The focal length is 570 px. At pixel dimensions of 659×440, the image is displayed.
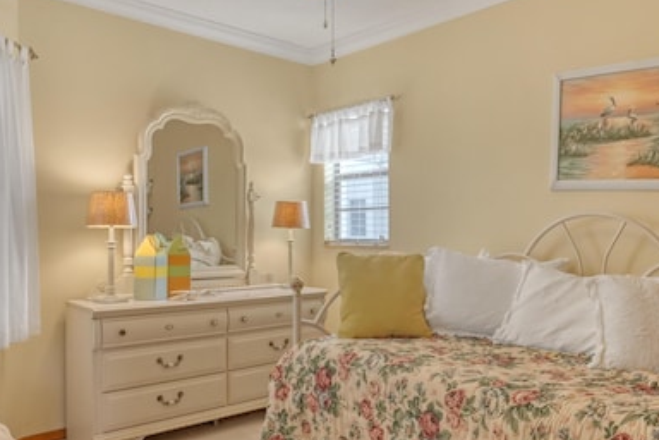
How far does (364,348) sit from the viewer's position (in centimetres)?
241

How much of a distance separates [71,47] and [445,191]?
7.42 ft

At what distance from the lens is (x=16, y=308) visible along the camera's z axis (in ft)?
9.32

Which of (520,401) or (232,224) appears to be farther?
(232,224)

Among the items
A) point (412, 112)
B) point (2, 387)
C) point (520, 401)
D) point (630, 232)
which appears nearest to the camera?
point (520, 401)

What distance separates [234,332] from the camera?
3.34 meters

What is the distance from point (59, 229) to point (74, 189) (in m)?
0.24

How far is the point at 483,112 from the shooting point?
125 inches

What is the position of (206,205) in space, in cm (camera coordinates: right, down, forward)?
(-78, -9, 377)

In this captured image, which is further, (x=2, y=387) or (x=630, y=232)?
(x=2, y=387)

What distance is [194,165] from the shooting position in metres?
3.72

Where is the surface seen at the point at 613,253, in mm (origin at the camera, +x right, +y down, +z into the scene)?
(1362, 161, 2603)

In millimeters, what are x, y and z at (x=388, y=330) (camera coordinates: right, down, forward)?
(281, 518, 2616)

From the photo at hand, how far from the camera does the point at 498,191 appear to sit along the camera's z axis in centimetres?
310

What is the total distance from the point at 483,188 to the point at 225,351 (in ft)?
5.73

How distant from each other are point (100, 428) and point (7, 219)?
1100 millimetres

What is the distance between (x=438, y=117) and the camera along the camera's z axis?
3429 millimetres

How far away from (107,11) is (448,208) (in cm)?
228

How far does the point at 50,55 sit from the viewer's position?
324cm

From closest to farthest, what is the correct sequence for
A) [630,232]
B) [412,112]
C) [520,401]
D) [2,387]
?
[520,401] → [630,232] → [2,387] → [412,112]

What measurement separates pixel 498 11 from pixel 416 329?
182 cm

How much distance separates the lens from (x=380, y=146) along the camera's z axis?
12.1ft

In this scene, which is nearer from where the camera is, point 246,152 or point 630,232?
point 630,232
